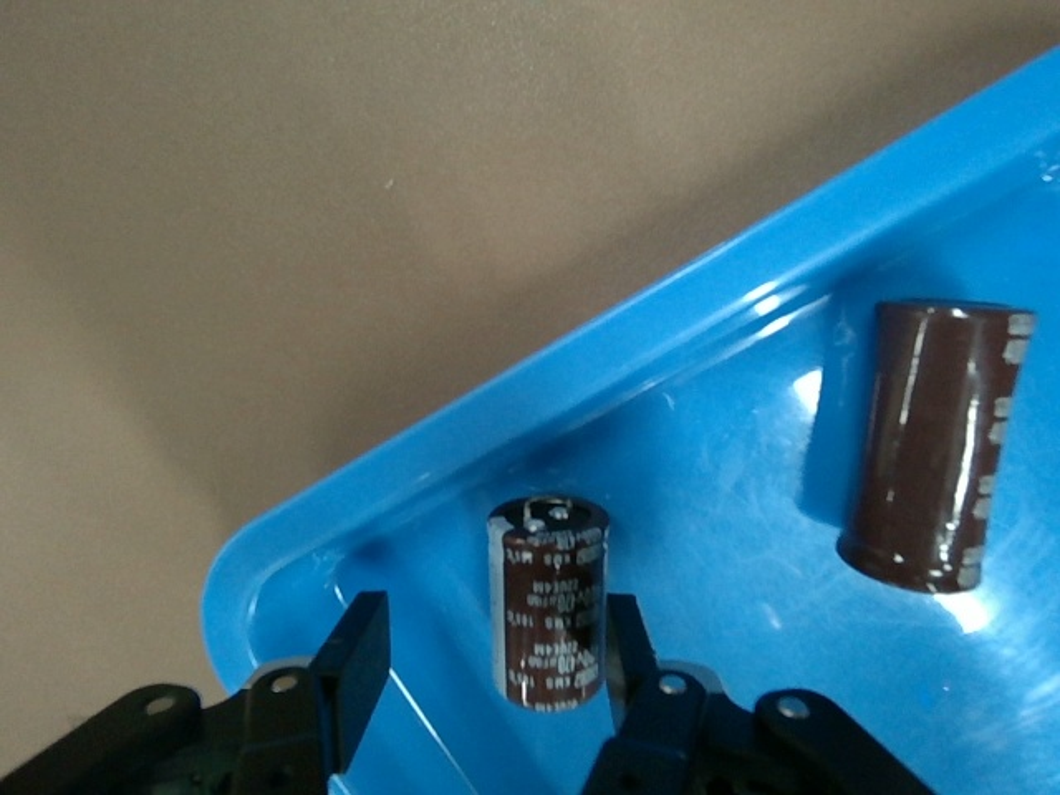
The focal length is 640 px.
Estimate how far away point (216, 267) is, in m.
0.17
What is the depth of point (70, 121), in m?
0.17
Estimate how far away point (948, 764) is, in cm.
17.4
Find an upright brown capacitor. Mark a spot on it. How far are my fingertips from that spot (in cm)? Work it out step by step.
Where the fingertips would meet: at (494, 647), depth ≈ 16.4 cm
Upright brown capacitor: at (554, 605), depth ≈ 14.8 cm
Ahead = object depth - fingertip depth = 14.8 - 16.4 = -1.6 cm
Right of the fingertips ≈ 1.5 cm
Down from the fingertips ≈ -1.6 cm
Straight-line distance = sqrt(ahead^2 + right^2 + down^2) = sqrt((-1.6)^2 + 1.5^2 + (-1.6)^2) = 2.7 cm
